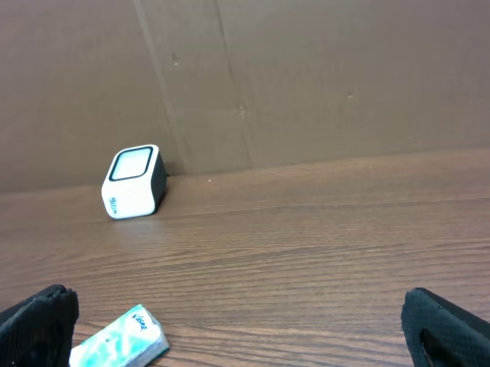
Question: How far must I translate sideways so my jaws align with the pale green soft pack at (130, 343)? Report lengths in centimeters.
Answer: left by 10.4cm

Question: Measure how far the pale green soft pack at (130, 343) sits above or below the gripper's centerline in the wrist view. Report lengths in centimeters.
Answer: down by 18.0cm

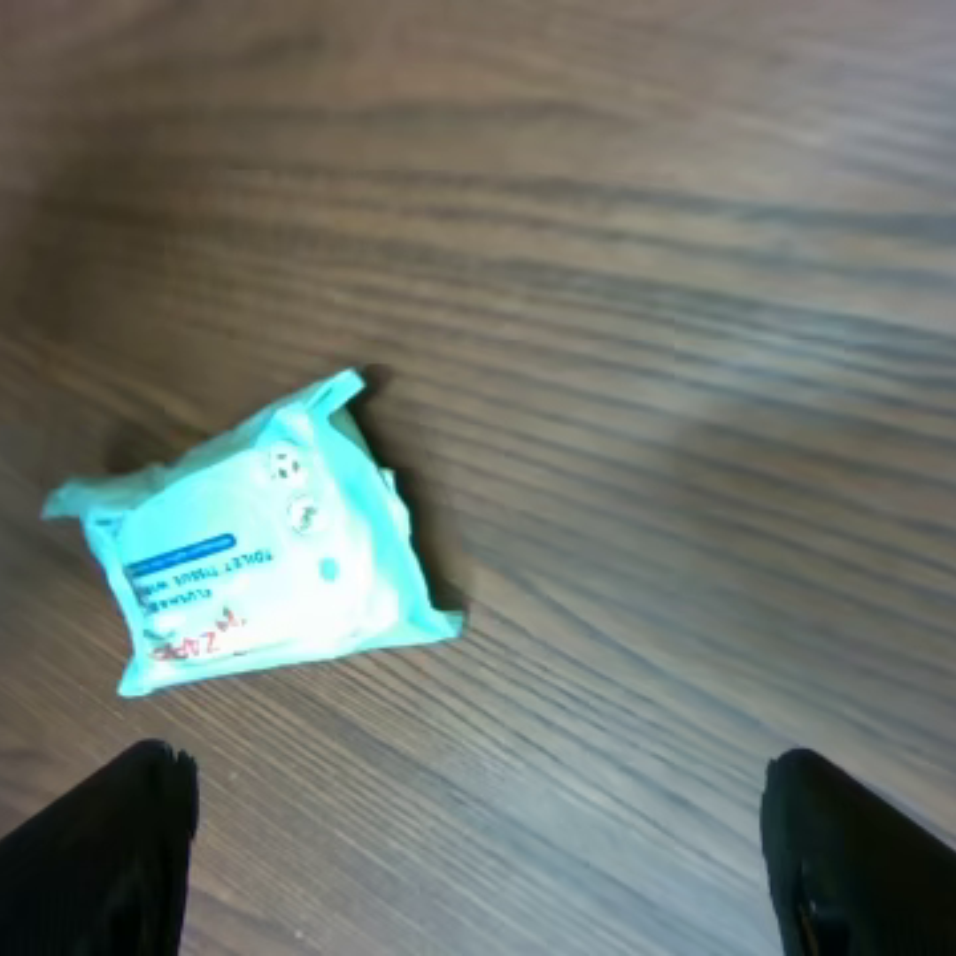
Question: How far must I translate sideways so my jaws align with the bag at (248, 540)? Report lengths in centimeters.
Answer: left by 6.9cm

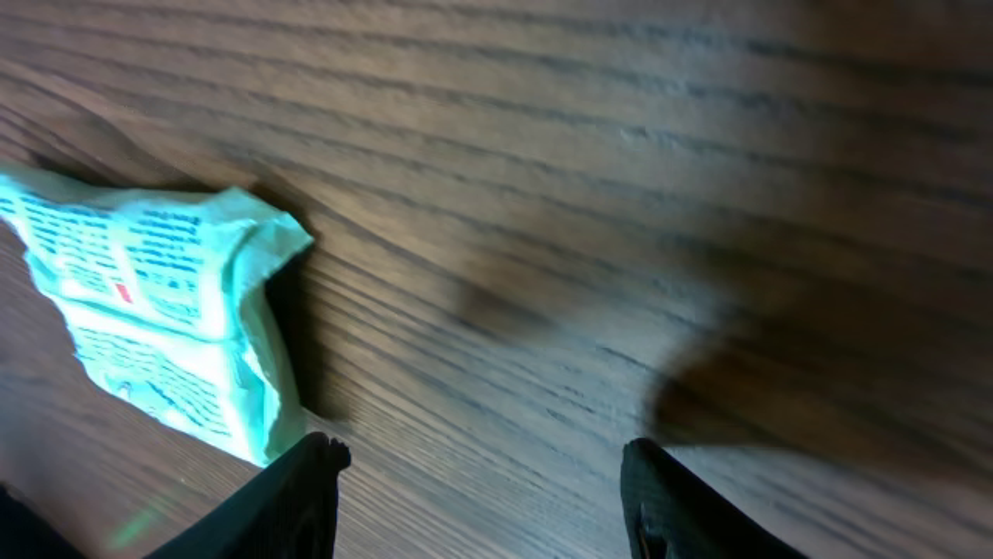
Question: How far must I translate sideways so my jaws align with the Kleenex tissue pack at (152, 261)? Report lengths in centimeters.
Answer: left by 7.5cm

